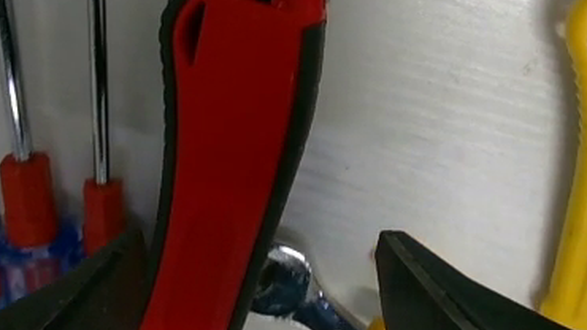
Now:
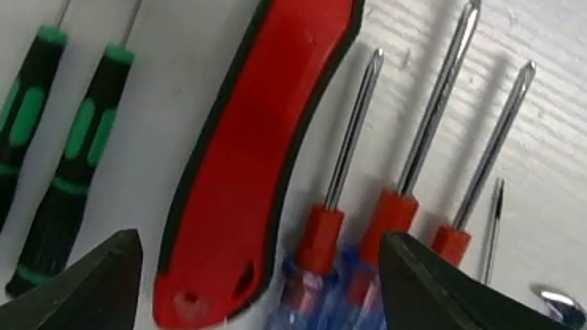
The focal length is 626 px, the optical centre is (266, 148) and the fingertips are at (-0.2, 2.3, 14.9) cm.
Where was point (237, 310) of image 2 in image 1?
out of view
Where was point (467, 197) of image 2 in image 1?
[102, 137]
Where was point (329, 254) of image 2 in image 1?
out of view
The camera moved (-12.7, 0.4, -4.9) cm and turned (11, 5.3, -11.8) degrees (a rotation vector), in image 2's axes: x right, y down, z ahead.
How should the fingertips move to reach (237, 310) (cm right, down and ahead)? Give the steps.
Same point in image 1: out of view, so can't triangulate
Depth by eye ≈ 21.2 cm
Right of the camera = (x - centre x) · depth / focal length = (237 - 266) · 21.2 / 626 = -1.0 cm
Down from the camera = (y - centre y) · depth / focal length = (310 - 148) · 21.2 / 626 = 5.5 cm
Offset = (right, down, depth) - fingertips = (-1.0, 5.5, 21.2) - (-0.2, 2.3, 14.9) = (-0.8, 3.2, 6.3) cm
Between the fingers? no
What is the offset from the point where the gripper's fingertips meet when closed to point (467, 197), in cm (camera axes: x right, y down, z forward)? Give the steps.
Same point in image 1: (102, 137)
Lens distortion: small
Corrected for the turn = (102, 137) rotated by (-11, -5.3, 11.8) degrees = (30, 218)
Shift in x = 30 - 467 = -437 px
Pixels from centre = 30 - 266 = -236 px
Depth = (focal length · move right - pixels from centre · move ahead) / shift = (626 · (-12.7) - (-236) · (-4.9)) / (-437) = (-7950.2 - 1156.4) / (-437) = -9106.6 / (-437) = 20.8 cm
Right of the camera = (x - centre x) · depth / focal length = (467 - 266) · 20.8 / 626 = 6.7 cm
Down from the camera = (y - centre y) · depth / focal length = (197 - 148) · 20.8 / 626 = 1.6 cm
Offset = (right, down, depth) - fingertips = (6.7, 1.6, 20.8) - (-0.2, 2.3, 14.9) = (6.9, -0.7, 5.9) cm
Between the fingers? no
